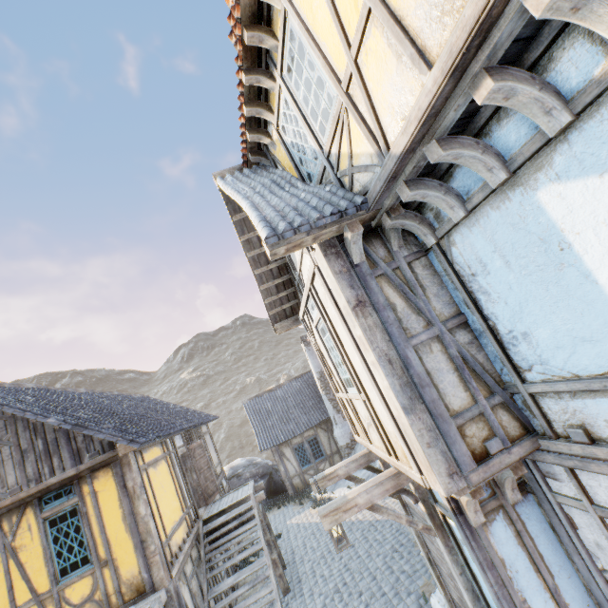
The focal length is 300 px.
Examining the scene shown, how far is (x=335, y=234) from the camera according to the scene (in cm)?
347

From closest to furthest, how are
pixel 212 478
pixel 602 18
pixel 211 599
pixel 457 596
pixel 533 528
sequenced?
pixel 602 18
pixel 533 528
pixel 457 596
pixel 211 599
pixel 212 478

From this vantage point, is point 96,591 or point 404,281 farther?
point 96,591

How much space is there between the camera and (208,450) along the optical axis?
50.8 ft

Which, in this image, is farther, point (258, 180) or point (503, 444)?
point (258, 180)

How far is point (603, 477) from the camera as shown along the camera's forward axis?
8.79 feet

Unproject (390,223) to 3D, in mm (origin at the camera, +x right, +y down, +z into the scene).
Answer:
(969, -895, 3389)

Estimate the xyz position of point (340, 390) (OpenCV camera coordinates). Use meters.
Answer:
(0.73, 1.73, 6.04)

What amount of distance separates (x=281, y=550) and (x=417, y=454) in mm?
12316

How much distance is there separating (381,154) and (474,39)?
1091mm

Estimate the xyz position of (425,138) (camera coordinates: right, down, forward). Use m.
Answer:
(0.99, -1.36, 2.50)

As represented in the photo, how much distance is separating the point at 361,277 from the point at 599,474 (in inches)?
110

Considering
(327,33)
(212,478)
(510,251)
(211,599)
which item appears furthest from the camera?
(212,478)

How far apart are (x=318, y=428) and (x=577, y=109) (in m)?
18.7

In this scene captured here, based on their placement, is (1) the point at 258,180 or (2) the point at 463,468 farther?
(1) the point at 258,180

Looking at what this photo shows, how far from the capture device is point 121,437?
6.37 metres

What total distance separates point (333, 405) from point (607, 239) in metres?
17.0

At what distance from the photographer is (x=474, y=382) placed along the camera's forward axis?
3262 millimetres

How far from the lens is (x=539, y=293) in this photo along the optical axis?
102 inches

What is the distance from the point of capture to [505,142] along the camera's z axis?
7.86ft

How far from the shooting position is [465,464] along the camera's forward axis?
3.03 m

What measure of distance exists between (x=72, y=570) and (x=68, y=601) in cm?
52

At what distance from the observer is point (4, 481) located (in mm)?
6391
